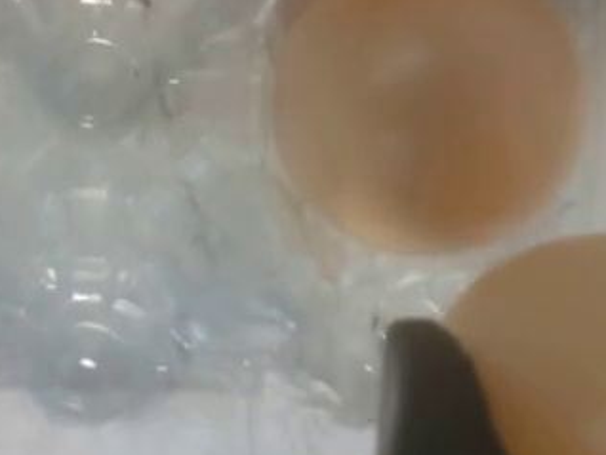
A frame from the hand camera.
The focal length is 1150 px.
Question: The point at x=132, y=23 is how far from the camera?
Answer: Around 0.196 m.

Question: What's the camera's distance to the point at x=90, y=193?
Answer: Around 0.200 m.

Question: I need to know which of the point at x=406, y=387 and the point at x=178, y=448 is farther from the camera.
Answer: The point at x=178, y=448.

Question: what is distance of the point at x=122, y=98 to the camera
Answer: Around 0.198 m.

Question: How far back from the lens is the point at x=124, y=86?
Answer: Around 0.198 m.

Question: How far apart are the point at x=406, y=387 and the point at x=178, y=448 in real space, point to point?
Answer: Around 0.113 m.

Question: Q: distance between the point at x=124, y=86 and the point at x=90, y=193?
Answer: Around 0.020 m.

Question: distance from camera to the point at x=368, y=349?
Answer: Around 0.211 m.

